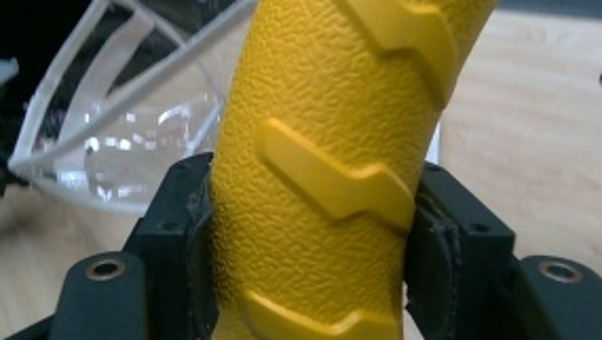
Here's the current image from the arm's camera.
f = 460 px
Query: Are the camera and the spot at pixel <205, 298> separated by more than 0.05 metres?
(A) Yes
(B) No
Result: (A)
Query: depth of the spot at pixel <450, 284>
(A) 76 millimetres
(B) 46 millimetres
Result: (A)
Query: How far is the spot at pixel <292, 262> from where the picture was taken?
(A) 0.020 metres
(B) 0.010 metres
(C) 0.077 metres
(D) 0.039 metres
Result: (C)
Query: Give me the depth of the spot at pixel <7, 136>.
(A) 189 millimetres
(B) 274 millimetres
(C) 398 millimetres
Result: (C)
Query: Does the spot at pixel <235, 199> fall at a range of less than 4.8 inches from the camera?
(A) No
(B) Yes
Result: (B)
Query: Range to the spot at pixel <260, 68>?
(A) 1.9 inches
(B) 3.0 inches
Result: (B)
